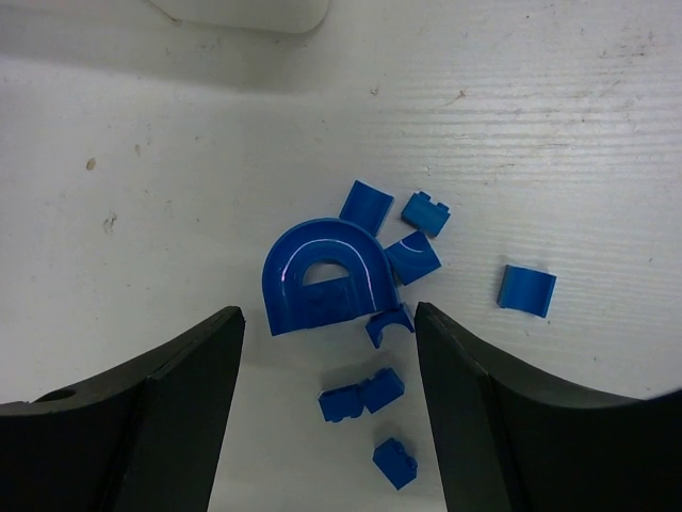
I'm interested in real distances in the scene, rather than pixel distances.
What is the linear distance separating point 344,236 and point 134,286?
0.10 meters

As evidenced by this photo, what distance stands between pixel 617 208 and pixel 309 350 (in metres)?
0.13

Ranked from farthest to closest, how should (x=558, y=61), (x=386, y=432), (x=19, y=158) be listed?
(x=19, y=158) → (x=386, y=432) → (x=558, y=61)

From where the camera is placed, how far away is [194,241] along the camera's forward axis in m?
0.18

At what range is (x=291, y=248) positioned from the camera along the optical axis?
15.9 centimetres

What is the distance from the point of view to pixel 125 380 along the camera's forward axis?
0.08m

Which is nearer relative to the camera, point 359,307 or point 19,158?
point 359,307

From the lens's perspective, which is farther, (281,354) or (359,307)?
(281,354)

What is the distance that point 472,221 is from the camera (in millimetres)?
159

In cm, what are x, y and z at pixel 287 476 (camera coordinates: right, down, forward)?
(-2.4, 9.3, 18.0)

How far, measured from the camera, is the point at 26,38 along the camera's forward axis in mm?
186

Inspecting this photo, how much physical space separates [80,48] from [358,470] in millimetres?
217

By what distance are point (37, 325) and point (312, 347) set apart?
5.28 inches

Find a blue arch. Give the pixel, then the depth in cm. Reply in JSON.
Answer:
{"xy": [310, 280], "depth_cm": 17.0}

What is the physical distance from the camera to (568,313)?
155mm

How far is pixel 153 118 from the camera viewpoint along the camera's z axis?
0.18 meters

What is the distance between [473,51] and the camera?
6.07 inches

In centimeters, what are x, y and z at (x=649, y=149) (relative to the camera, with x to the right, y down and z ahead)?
(10.8, -3.8, 14.6)
